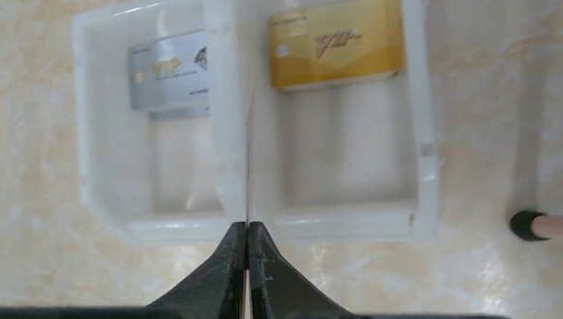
Of the two, the gold card seen at (336, 39) and pixel (235, 291), which is closest to the camera? -> pixel (235, 291)
Along the viewing direction, how far away is the thin credit card seen at (247, 152) (centimeters)? -> 26.2 cm
How far back from the lens is the grey card seen at (170, 72) (centimeters)? -> 32.8 cm
